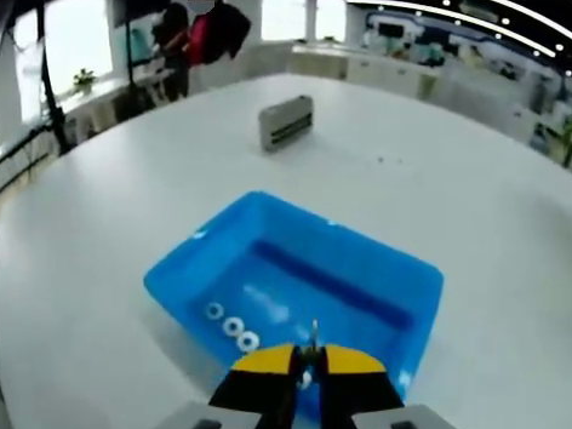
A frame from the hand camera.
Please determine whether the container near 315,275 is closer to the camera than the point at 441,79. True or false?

True.

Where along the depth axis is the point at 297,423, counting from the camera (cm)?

Its depth is about 12.6 cm.

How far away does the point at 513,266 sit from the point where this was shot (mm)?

It's roughly 208 mm from the lens.

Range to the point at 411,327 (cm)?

16.2 cm, roughly.

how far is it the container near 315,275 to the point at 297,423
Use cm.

It's about 12.2 cm.

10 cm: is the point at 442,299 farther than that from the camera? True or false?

True.

